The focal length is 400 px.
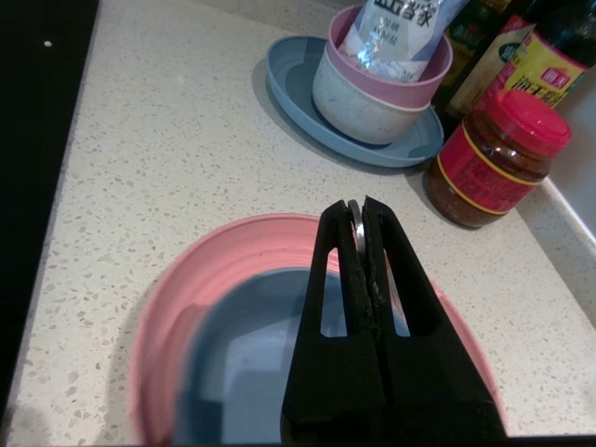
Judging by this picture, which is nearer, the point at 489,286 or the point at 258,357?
the point at 258,357

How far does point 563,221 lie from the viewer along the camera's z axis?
0.391m

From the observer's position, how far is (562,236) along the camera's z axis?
1.282 ft

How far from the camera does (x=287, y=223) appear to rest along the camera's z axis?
10.10 inches

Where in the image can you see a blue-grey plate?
(285, 68)

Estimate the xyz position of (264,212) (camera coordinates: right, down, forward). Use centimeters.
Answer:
(-2.4, -0.8, 30.3)

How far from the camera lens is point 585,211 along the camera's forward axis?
1.267ft

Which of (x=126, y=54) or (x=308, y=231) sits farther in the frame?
(x=126, y=54)

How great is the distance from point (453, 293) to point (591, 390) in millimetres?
134

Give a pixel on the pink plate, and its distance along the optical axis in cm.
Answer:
[224,248], 23.5 cm

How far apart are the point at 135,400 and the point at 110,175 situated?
6.31 inches

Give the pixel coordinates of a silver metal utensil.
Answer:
[356,218]

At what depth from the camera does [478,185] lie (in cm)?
33.8

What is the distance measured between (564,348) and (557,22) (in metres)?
0.283

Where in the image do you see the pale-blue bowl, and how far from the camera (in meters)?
(254, 347), 0.226 meters

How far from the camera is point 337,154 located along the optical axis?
1.256 feet

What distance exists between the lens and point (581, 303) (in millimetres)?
365

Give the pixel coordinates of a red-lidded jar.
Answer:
(496, 161)

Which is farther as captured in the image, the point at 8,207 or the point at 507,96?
the point at 507,96

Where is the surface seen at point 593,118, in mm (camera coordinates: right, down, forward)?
(298, -106, 383)

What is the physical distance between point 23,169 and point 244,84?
214 millimetres

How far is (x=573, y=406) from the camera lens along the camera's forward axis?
28.3 cm
